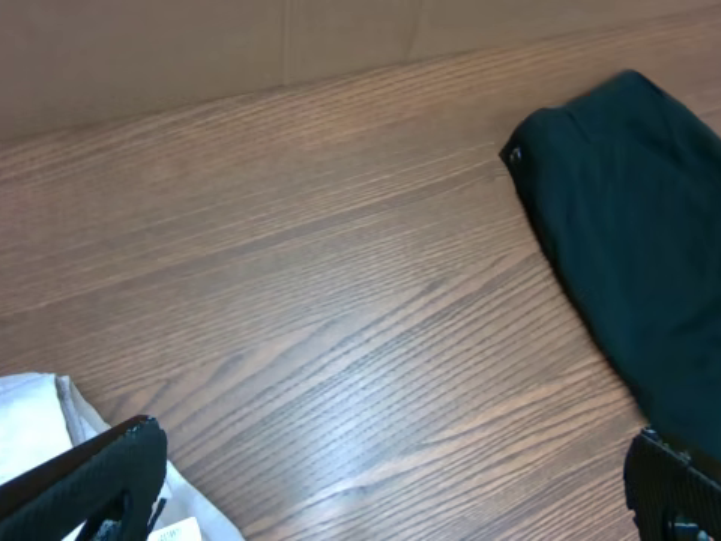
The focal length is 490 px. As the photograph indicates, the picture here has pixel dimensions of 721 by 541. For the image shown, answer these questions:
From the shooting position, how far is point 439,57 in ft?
1.86

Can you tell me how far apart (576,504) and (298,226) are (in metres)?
0.33

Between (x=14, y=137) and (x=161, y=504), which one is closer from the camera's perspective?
(x=161, y=504)

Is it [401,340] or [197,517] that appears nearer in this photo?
[197,517]

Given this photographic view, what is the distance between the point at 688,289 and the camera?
0.46 meters

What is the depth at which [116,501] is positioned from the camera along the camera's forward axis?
0.08 m

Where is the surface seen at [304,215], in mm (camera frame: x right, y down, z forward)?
(-51, -50, 455)

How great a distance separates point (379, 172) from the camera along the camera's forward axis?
48.6 cm

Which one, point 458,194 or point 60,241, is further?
point 458,194

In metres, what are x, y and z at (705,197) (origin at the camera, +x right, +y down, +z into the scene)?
(0.379, -0.080, 0.505)

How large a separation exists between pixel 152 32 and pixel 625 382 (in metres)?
0.50

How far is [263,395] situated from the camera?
0.38 metres

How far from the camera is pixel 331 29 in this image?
47.3cm

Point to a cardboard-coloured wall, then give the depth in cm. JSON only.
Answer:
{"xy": [143, 44], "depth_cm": 41.3}

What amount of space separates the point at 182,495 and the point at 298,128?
340mm

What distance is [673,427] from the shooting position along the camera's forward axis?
15.84 inches

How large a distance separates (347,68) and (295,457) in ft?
1.29

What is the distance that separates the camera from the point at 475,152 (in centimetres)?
51.3
